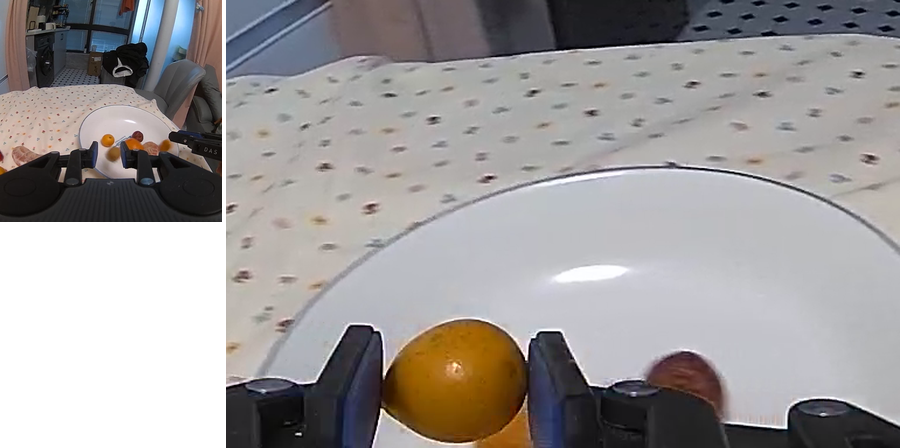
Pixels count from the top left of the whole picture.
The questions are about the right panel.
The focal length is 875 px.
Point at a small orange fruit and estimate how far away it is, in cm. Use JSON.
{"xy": [457, 380], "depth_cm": 12.7}
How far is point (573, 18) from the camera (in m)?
1.808
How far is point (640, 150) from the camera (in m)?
0.389
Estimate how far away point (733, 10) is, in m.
2.248
